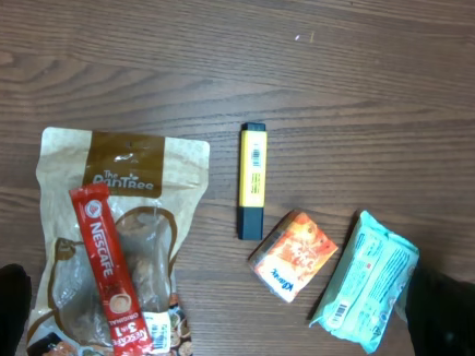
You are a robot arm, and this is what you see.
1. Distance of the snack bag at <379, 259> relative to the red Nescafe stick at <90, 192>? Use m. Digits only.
0.291
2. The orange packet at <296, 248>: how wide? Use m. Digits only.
0.075
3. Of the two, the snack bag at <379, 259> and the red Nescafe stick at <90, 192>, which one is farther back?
snack bag
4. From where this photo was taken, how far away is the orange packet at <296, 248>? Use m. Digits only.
0.345
